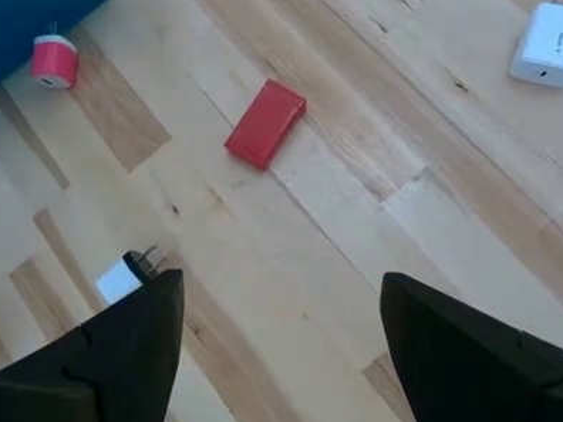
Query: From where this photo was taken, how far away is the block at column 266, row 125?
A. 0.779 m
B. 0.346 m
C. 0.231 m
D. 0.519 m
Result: B. 0.346 m
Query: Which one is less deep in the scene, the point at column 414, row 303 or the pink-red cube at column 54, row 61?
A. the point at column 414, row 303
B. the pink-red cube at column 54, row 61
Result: A. the point at column 414, row 303
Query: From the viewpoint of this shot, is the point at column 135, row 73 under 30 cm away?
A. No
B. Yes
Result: A. No
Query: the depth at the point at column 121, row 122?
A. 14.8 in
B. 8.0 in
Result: A. 14.8 in
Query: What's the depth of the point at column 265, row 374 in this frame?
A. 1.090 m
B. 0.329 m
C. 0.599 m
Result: B. 0.329 m
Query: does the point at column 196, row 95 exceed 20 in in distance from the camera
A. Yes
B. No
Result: B. No
